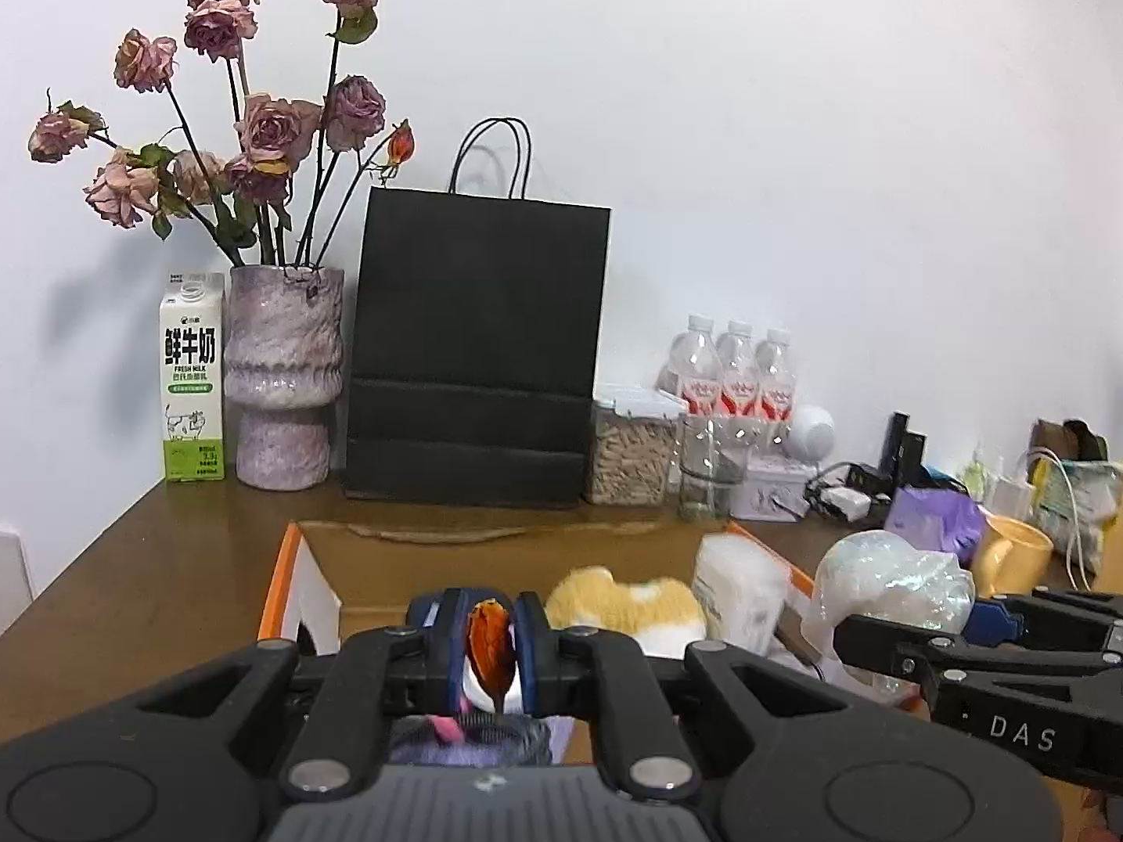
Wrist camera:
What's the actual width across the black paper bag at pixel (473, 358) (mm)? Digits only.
258
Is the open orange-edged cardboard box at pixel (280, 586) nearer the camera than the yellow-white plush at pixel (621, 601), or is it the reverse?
open orange-edged cardboard box
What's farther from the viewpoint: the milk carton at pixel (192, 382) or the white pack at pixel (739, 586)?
milk carton
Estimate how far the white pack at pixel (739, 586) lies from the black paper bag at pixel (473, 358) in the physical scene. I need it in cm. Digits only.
37.0
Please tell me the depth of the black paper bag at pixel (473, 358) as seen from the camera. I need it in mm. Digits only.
605
